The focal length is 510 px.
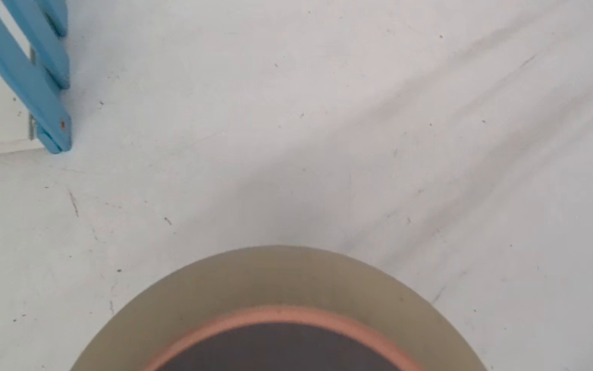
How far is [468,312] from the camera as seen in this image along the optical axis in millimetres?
266

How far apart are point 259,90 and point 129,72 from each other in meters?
0.079

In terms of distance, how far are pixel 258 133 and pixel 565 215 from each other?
0.179 meters

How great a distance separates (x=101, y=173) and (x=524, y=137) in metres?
0.246

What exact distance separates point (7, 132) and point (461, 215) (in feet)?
0.826

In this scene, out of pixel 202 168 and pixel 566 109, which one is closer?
pixel 202 168

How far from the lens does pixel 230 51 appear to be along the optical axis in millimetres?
315

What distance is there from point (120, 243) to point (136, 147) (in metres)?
0.053

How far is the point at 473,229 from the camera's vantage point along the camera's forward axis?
28.3 cm

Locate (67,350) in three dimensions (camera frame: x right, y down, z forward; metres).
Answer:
(-0.114, 0.076, 0.246)

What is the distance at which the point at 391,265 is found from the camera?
0.895 ft

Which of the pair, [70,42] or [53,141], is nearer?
[53,141]

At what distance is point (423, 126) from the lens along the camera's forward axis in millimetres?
306

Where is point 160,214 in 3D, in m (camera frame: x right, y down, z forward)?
(-0.075, 0.015, 0.275)

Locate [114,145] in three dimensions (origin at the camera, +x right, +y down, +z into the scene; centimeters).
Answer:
(-10.4, -2.1, 28.8)

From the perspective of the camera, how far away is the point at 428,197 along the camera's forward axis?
289mm

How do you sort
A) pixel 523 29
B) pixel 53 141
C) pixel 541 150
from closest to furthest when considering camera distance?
pixel 53 141
pixel 541 150
pixel 523 29

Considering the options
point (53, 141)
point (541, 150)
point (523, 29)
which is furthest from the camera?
point (523, 29)

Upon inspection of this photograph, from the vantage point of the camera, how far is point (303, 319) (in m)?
0.086

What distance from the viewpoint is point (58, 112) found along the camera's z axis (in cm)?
27.4

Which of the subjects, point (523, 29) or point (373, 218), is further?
point (523, 29)

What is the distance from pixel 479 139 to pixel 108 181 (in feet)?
0.705

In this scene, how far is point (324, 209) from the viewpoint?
282mm
